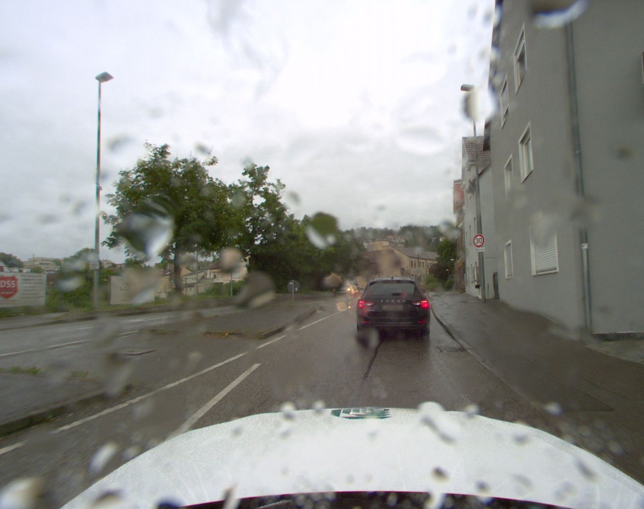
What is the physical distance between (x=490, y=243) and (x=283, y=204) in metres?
15.5

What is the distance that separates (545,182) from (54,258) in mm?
84738

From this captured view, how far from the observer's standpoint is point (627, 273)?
6.38 meters

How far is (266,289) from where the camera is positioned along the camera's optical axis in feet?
98.6

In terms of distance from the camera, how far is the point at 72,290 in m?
29.0

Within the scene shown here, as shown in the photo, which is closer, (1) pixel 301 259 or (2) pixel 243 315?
(2) pixel 243 315

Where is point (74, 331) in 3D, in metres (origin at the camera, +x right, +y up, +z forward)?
(-6.81, -2.14, 10.65)

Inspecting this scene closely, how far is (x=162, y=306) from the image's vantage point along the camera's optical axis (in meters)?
17.4

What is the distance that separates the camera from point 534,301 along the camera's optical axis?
9598 mm

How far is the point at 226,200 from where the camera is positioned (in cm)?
2311

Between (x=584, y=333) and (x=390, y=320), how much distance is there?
146 inches

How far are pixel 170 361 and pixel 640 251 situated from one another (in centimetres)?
883

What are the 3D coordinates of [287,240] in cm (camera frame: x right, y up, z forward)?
(-265, 102, 2945)

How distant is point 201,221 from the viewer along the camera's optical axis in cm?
1845

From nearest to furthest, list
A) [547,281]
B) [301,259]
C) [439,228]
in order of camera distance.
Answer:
[547,281], [439,228], [301,259]

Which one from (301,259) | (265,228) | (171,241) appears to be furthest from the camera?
(301,259)

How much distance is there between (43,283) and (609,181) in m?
22.5

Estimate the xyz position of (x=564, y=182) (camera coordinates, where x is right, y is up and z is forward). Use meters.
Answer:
(4.98, 1.46, 7.07)

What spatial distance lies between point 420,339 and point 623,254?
4205 mm

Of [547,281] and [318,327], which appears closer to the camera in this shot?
[547,281]

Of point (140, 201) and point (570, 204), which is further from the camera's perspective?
point (140, 201)

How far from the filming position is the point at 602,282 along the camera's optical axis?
651 centimetres

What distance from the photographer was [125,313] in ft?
50.6
